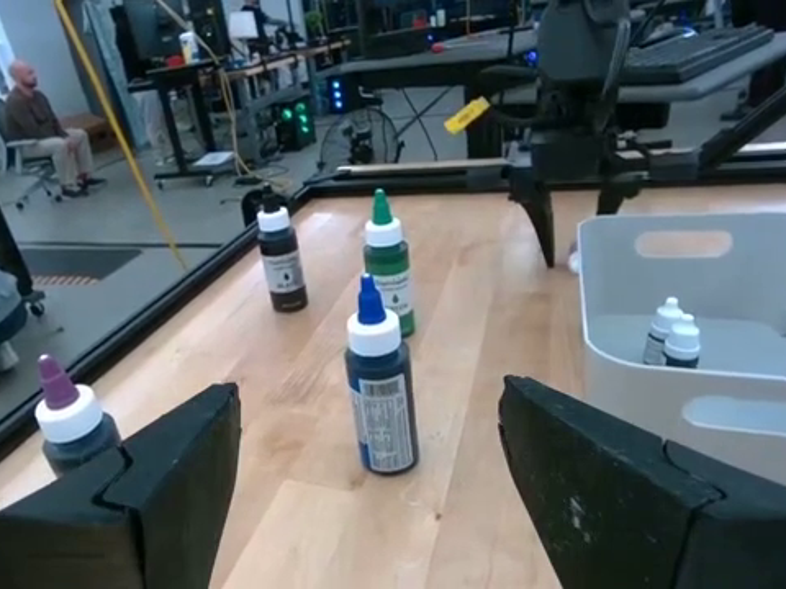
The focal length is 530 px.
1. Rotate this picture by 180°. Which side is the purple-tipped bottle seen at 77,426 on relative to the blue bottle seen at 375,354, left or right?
right
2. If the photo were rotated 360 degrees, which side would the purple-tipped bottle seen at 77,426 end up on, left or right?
left
